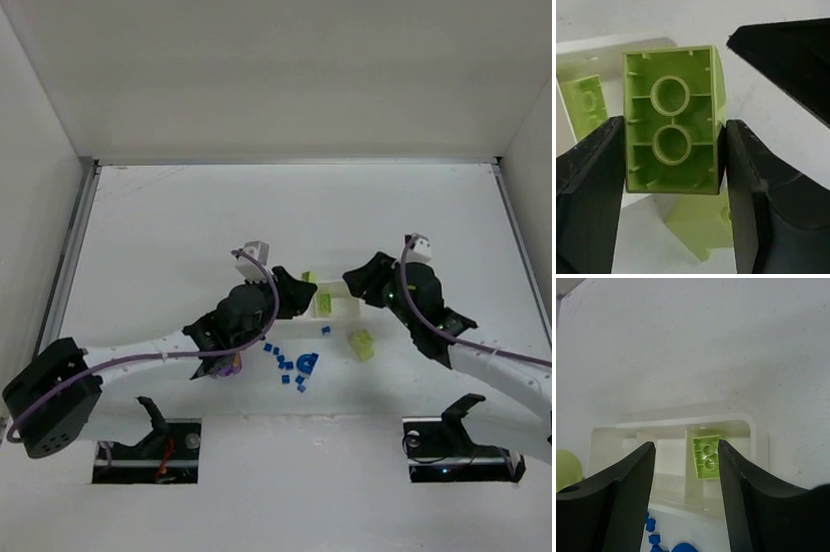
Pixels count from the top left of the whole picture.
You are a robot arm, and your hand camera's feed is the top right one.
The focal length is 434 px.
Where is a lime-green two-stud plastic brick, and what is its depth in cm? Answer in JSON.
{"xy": [670, 99], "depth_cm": 14.3}
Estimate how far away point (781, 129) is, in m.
0.46
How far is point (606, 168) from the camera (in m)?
0.11
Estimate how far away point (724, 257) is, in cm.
35.4
